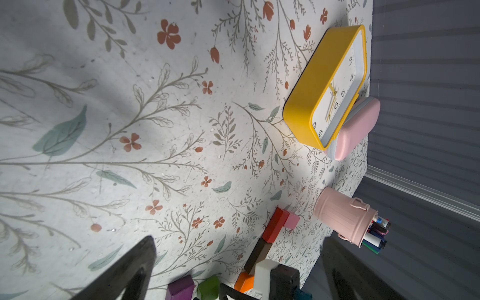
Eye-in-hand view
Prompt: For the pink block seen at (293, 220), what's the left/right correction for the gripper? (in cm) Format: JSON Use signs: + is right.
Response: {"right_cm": 10.7}

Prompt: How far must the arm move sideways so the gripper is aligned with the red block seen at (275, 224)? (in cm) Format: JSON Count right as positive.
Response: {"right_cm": 6.4}

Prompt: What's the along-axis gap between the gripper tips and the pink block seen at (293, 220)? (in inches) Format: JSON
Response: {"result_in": 7.0}

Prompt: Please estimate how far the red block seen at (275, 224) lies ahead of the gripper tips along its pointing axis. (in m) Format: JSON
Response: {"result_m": 0.150}

